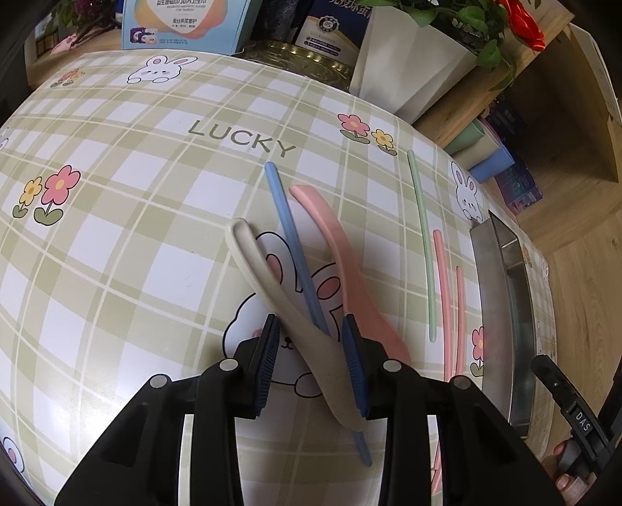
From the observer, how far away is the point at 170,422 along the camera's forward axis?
52mm

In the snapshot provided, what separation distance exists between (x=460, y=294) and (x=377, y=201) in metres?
0.12

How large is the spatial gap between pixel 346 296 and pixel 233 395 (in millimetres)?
100

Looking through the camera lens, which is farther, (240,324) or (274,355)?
(240,324)

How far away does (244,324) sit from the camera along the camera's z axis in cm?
12.5

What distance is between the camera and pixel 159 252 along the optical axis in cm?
12.0

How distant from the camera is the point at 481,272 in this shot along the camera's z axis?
0.23m

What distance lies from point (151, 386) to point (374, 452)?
0.14 m

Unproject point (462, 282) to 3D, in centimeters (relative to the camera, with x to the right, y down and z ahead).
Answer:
(15.7, 2.4, 20.8)

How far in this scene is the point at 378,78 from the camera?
9.98 inches

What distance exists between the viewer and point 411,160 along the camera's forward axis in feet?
0.83

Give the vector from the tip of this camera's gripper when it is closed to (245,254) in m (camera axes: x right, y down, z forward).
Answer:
(-0.036, -0.037, 0.005)

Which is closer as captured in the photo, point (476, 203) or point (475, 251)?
point (475, 251)

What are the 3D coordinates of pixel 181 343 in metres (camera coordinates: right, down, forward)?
(-0.067, 0.045, 0.107)

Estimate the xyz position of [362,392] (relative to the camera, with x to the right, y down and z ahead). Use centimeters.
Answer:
(1.8, 4.5, 7.0)

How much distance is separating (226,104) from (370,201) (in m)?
0.17

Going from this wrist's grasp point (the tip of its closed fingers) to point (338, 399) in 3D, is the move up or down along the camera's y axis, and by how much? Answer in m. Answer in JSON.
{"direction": "down", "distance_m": 0.045}

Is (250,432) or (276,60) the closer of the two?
(250,432)

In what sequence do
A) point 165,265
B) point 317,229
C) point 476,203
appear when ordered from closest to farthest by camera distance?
point 165,265 → point 317,229 → point 476,203

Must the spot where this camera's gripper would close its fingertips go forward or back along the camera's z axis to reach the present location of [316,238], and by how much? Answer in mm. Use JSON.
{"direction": "forward", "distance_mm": 33}

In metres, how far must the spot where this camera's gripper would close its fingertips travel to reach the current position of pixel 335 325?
0.02

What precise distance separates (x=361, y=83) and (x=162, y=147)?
0.30 m

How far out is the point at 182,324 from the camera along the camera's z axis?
11.1 cm

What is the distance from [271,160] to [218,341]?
13.7 cm

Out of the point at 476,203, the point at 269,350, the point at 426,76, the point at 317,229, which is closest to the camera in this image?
the point at 269,350

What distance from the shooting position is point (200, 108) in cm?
17.4

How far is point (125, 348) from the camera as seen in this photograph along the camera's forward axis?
9.3cm
